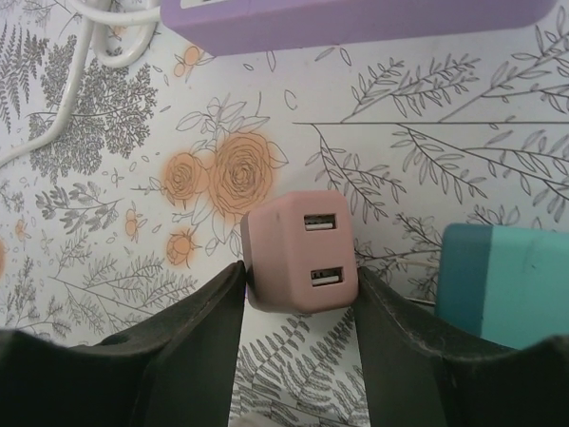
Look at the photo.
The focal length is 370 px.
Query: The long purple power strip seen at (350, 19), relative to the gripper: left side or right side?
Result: Right
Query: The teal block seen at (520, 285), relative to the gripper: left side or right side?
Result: Right
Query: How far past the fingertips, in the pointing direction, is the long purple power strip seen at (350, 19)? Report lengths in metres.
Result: About 0.066 metres
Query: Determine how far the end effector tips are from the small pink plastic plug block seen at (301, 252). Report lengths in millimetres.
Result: About 32 millimetres
